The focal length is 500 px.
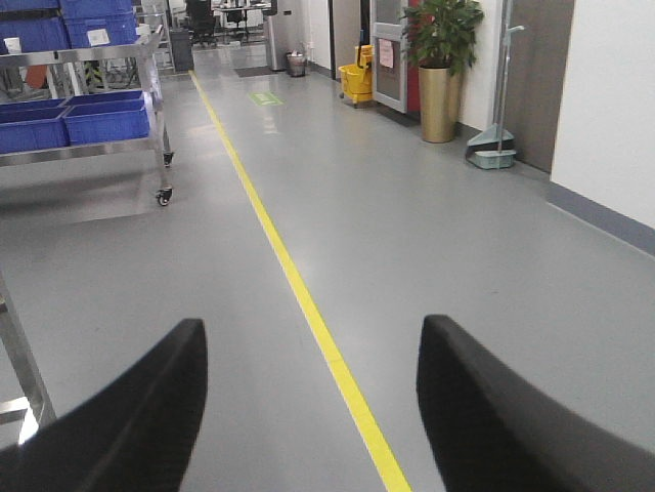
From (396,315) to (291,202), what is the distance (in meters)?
1.17

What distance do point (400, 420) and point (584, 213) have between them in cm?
158.1

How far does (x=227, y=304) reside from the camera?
6.360ft

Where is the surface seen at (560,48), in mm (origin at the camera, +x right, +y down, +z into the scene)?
(1280, -933, 2720)

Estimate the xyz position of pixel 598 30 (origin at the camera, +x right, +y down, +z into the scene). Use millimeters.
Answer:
(1188, -827, 2181)

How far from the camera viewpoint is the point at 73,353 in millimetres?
1728

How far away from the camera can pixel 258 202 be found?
2843mm

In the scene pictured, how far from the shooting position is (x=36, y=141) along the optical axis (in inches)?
103.17

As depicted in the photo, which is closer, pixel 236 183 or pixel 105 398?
pixel 105 398

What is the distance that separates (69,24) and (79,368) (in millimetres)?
1787

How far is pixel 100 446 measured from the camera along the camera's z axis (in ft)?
0.22

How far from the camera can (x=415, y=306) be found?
73.62 inches

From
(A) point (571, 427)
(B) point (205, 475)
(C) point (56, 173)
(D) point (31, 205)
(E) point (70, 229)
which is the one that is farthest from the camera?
(C) point (56, 173)

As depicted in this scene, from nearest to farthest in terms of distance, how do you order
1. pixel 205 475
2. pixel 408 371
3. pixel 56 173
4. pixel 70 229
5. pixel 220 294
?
pixel 205 475 → pixel 408 371 → pixel 220 294 → pixel 70 229 → pixel 56 173

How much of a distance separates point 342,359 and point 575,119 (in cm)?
164.4

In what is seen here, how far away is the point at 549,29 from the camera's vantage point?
9.091 feet

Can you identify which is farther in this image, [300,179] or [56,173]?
[56,173]

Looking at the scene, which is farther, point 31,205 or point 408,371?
point 31,205

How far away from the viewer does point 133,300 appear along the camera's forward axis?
200.3 centimetres

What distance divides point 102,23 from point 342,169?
5.190 feet

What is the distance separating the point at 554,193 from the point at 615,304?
90.0 centimetres

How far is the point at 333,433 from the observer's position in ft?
4.47

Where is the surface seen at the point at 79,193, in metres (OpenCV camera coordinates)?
(-1.472, -0.189, 3.116)
